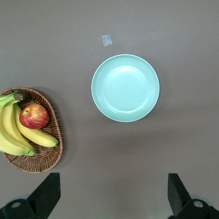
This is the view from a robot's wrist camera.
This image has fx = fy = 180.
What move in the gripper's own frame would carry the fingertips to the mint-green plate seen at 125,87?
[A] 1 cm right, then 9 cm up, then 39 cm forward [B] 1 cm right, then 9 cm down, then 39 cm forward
[A]

